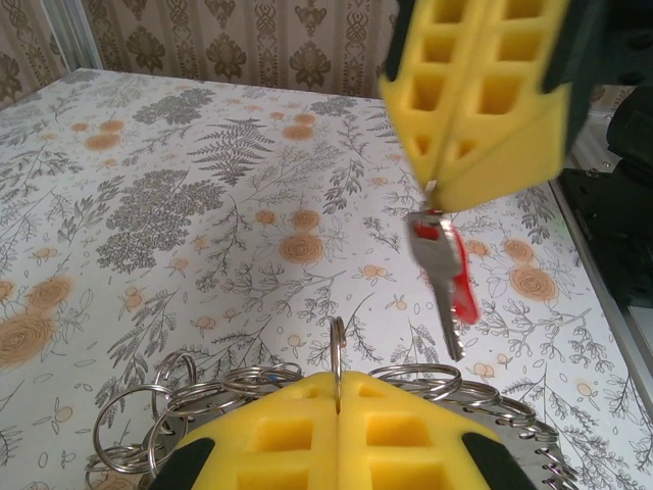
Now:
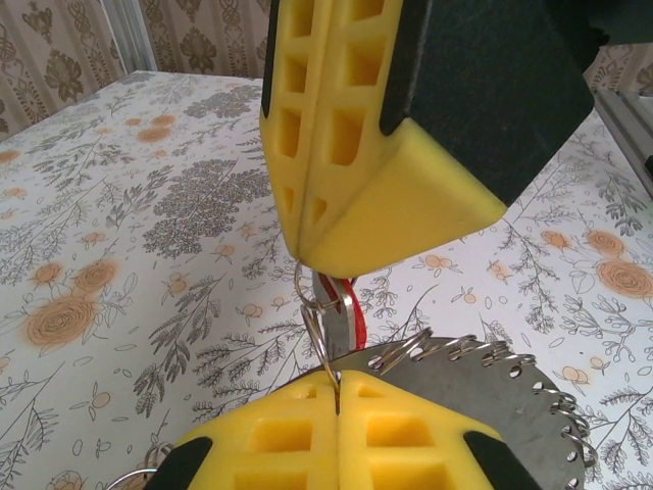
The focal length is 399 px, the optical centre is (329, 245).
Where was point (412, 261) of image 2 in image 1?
[353, 272]
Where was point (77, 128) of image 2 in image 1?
[18, 132]
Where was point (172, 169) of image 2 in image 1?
[123, 180]
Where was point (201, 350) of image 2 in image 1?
[158, 362]
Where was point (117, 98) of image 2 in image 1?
[61, 100]
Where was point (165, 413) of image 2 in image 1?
[126, 423]
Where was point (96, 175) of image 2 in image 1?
[43, 185]
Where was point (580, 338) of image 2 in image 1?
[490, 337]
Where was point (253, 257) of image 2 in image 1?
[206, 270]
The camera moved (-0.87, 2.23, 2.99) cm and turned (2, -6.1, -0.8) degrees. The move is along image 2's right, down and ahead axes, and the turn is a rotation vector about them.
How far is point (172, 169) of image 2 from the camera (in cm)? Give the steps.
Match in image 1: (123, 180)
Lens distortion: small
Without the rotation = (123, 180) rotated by (-2, 6.1, 0.8) degrees = (176, 194)
Disparity in y = 194 − 169 = 25 px
Pixels from centre = 194 − 245 = -51 px
Depth = (focal length × move down − pixels from centre × move ahead) / disparity = (399 × 2.23 − (-51) × 2.99) / 25 = (889.77 − (-152.49)) / 25 = 1042.26 / 25 = 41.7 cm
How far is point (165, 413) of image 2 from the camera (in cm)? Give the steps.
Match in image 1: (126, 423)
Lens distortion: small
Without the rotation = (126, 423) rotated by (-2, 6.1, 0.8) degrees = (172, 429)
Disparity in y = 429 − 413 = 16 px
Pixels from centre = 429 − 245 = 184 px
Depth = (focal length × move down − pixels from centre × move ahead) / disparity = (399 × 2.23 − 184 × 2.99) / 16 = (889.77 − 550.16) / 16 = 339.61 / 16 = 21.2 cm
